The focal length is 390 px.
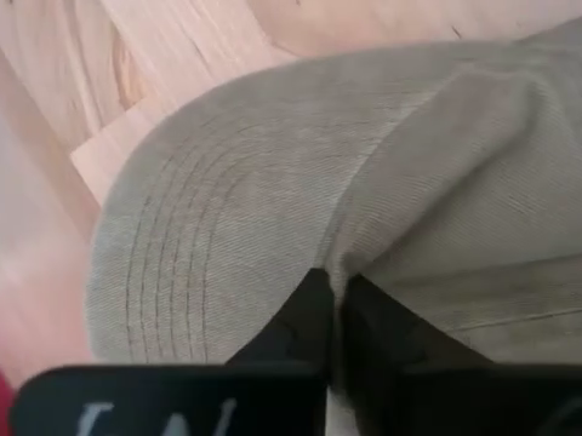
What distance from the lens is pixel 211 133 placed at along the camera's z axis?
0.125 meters

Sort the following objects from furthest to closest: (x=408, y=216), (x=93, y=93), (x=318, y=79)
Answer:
(x=93, y=93)
(x=318, y=79)
(x=408, y=216)

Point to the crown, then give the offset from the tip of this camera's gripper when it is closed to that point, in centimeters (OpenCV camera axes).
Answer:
(325,257), offset (-0.3, -1.0, -0.5)

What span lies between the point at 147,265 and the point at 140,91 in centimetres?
7.4

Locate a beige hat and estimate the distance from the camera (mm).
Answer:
(429, 158), 103 mm

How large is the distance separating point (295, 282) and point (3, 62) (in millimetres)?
154

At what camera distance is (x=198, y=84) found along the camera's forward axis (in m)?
0.147

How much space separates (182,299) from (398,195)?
67 millimetres

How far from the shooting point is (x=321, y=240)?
105 mm

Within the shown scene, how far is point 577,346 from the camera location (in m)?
0.112

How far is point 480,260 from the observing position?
0.109 metres

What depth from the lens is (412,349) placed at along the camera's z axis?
0.207 feet

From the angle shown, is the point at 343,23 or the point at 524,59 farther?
the point at 343,23

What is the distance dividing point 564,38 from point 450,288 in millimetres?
80

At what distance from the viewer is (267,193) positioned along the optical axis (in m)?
0.112

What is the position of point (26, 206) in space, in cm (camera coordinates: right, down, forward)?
(-11.3, -0.5, 16.9)

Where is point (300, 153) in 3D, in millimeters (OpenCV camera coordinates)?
(3, -19, 114)

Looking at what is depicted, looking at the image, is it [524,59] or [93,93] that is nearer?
[524,59]

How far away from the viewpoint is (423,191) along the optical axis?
10.1cm
